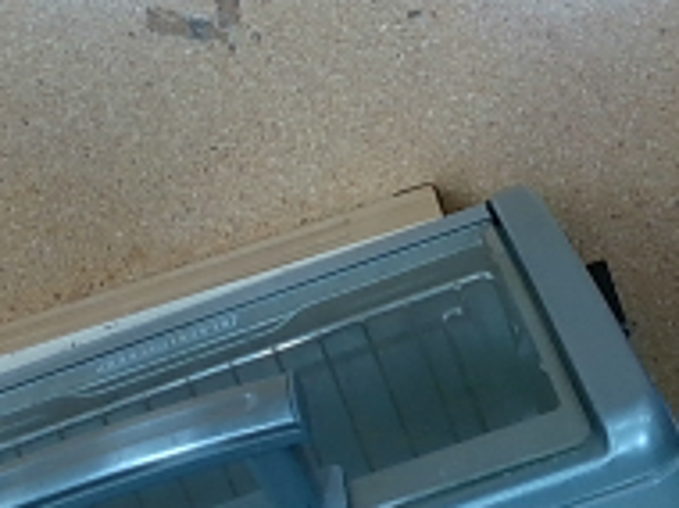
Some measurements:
- the spot at pixel (369, 98) observed depth (millimeters): 528
- camera depth of the spot at pixel (284, 431) (millimeters): 299
- depth of the spot at pixel (101, 384) (millimeters): 475
- distance from the spot at pixel (630, 66) to the spot at pixel (87, 105) (millimeters): 263
- depth reading for the spot at pixel (94, 456) (millimeters): 306
- the spot at pixel (645, 262) observed depth (millimeters): 549
